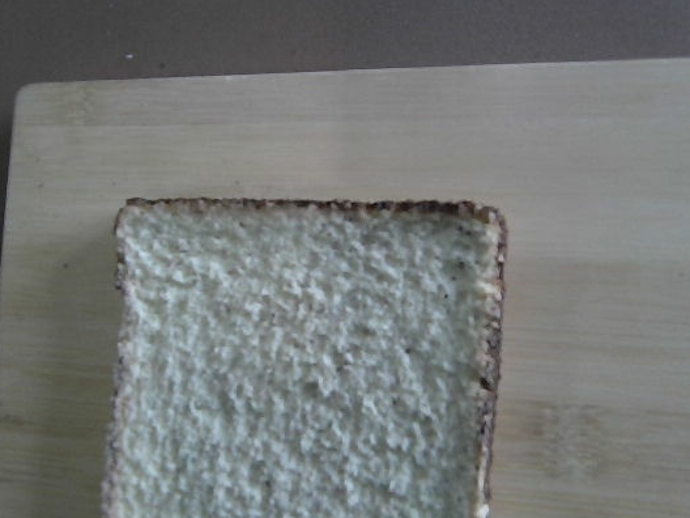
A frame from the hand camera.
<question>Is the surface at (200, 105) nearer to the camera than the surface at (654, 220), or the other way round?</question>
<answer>the surface at (654, 220)</answer>
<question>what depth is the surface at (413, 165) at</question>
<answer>17.4 centimetres</answer>
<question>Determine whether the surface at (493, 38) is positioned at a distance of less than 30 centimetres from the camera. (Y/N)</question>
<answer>Y</answer>
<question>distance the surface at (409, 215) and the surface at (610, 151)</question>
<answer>5.8 centimetres</answer>
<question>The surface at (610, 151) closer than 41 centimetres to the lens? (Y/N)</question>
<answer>Y</answer>
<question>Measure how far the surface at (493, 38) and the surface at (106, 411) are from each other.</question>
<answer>16.4 centimetres</answer>
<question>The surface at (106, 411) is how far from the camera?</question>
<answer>18.7 centimetres</answer>
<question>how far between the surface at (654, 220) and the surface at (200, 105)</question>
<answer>13.7 centimetres</answer>
